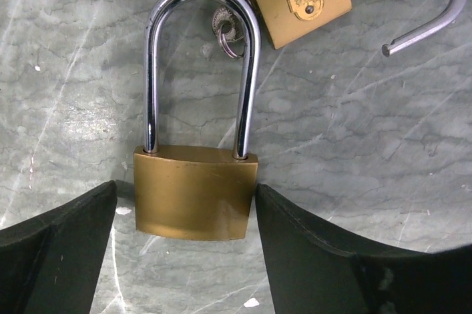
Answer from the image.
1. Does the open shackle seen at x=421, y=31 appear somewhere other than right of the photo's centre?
no
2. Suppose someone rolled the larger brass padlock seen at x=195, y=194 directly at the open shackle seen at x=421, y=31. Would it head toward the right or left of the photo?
right
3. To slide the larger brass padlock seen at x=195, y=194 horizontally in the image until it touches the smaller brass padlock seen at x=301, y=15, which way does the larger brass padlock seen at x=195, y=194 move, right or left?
right
